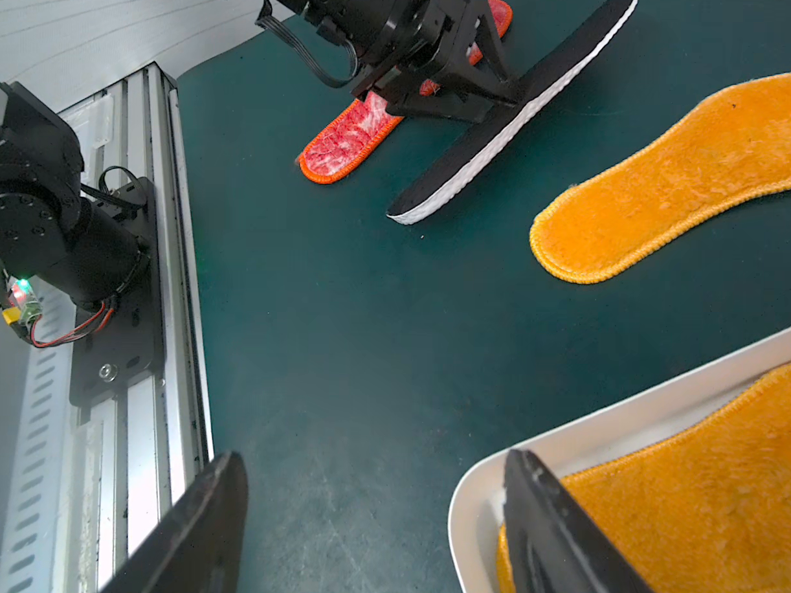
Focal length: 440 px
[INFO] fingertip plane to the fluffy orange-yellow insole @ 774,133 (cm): 21.7
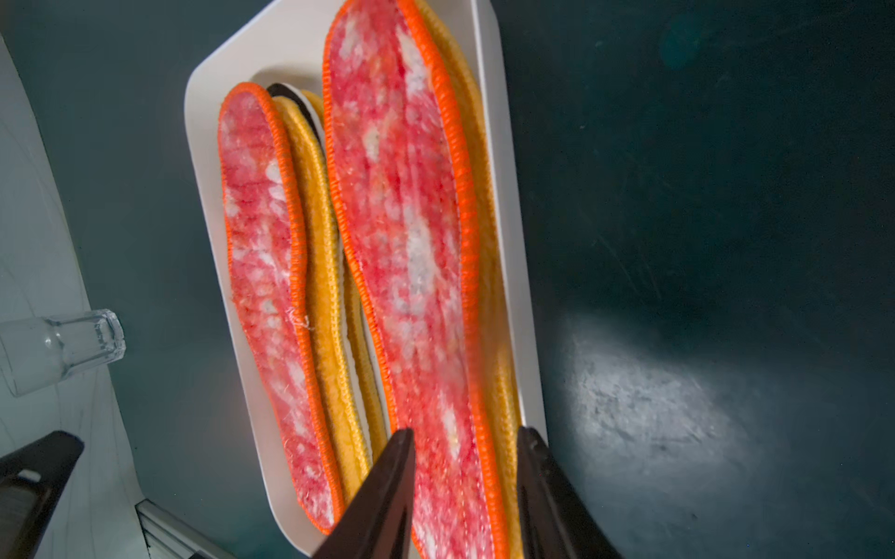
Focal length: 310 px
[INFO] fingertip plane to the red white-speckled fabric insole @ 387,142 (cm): 6.4
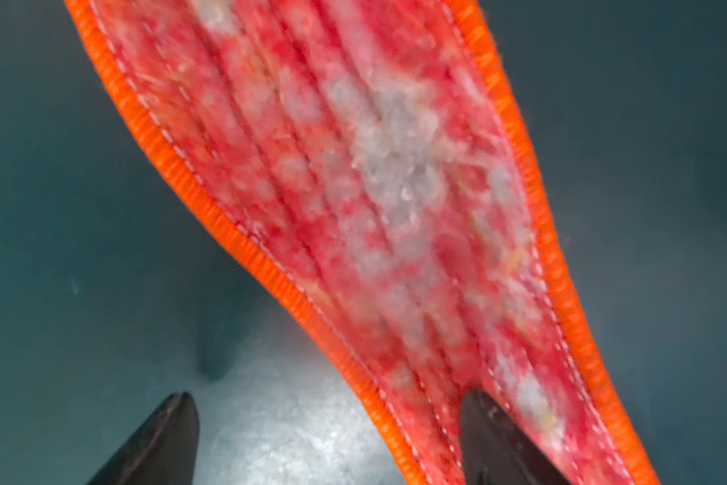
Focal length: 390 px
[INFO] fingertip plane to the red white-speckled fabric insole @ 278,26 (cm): 2.9
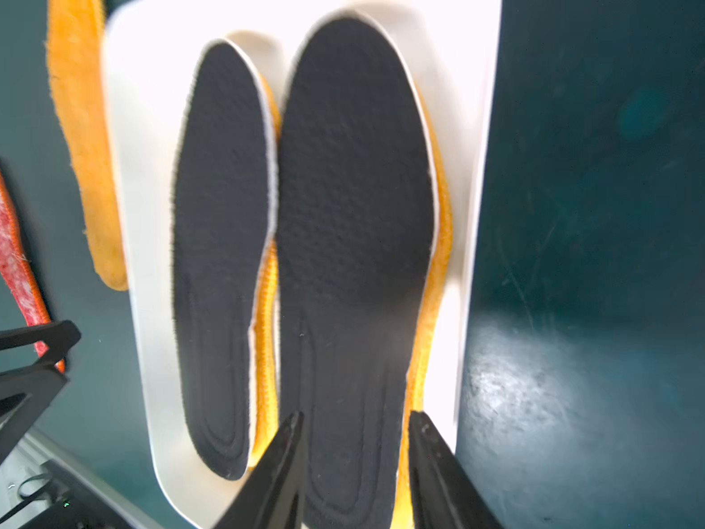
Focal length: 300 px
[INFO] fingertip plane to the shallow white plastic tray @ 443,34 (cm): 7.7
